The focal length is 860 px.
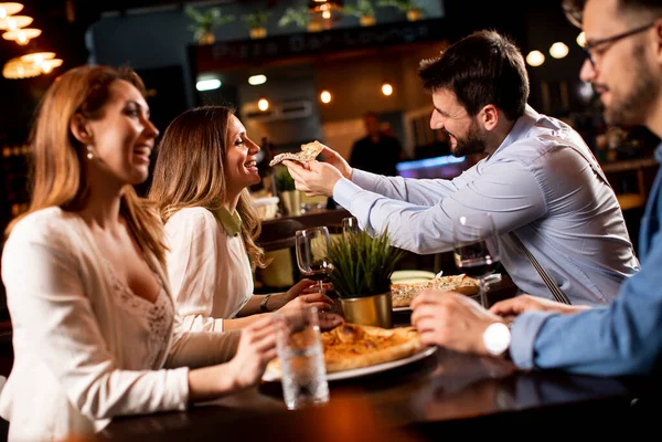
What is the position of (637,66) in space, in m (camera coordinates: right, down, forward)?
(0.64, -0.32, 1.78)

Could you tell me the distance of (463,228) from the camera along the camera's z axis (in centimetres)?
199

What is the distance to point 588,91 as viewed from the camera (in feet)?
40.7

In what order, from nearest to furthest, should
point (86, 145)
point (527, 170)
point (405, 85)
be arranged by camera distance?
1. point (86, 145)
2. point (527, 170)
3. point (405, 85)

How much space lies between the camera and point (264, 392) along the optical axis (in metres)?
1.83

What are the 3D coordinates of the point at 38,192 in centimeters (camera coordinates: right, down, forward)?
(-63, -6, 185)

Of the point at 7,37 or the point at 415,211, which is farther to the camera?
the point at 7,37

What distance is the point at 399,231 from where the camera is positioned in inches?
118

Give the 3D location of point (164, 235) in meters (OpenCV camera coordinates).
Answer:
(-0.43, 0.04, 2.23)

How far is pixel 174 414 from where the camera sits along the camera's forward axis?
169cm

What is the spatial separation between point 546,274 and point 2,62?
6.86 meters

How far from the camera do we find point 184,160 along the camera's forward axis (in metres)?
3.23

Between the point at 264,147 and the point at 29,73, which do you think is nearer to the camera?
the point at 264,147

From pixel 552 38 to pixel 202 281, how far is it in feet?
35.4

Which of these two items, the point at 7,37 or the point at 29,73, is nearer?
the point at 7,37

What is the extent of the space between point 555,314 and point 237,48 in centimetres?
1027

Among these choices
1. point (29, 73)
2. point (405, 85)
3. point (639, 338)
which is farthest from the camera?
point (405, 85)

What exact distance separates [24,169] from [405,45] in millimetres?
5530

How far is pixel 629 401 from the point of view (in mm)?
1506

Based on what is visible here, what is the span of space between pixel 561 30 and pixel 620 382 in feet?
38.9

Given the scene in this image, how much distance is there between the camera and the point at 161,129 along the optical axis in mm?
12836

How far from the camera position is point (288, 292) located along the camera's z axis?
312 cm

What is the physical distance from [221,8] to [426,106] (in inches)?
149
